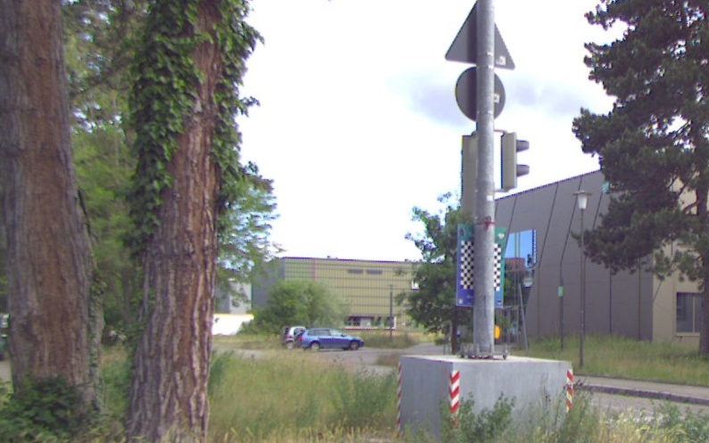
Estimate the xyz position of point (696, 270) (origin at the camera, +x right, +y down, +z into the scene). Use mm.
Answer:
(10554, 1382, 26205)

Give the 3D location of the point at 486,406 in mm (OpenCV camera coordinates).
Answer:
(1115, 1504, 7334)

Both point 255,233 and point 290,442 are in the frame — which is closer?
point 290,442

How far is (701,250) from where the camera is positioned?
26.7 m

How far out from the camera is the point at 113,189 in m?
7.92

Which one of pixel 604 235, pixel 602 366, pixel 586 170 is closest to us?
pixel 602 366

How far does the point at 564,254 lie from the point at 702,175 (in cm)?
2546

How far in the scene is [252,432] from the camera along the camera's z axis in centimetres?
781

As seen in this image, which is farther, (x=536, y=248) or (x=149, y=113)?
(x=536, y=248)

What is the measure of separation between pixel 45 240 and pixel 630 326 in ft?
136

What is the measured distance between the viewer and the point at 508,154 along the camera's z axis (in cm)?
959

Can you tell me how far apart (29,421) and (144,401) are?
1.07 metres

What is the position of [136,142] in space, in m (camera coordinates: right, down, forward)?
(-1.74, -0.60, 7.80)

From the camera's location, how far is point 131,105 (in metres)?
7.78

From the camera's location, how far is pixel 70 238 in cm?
844

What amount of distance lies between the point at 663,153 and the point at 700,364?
663cm

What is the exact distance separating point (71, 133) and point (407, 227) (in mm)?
31268

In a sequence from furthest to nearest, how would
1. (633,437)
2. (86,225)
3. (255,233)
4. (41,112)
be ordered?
1. (255,233)
2. (86,225)
3. (41,112)
4. (633,437)

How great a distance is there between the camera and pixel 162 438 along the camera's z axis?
7355 millimetres

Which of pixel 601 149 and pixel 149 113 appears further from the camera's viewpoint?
pixel 601 149

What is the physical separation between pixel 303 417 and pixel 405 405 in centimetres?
127

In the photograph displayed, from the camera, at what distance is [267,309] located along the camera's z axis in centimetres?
6754

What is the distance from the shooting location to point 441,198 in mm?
38903
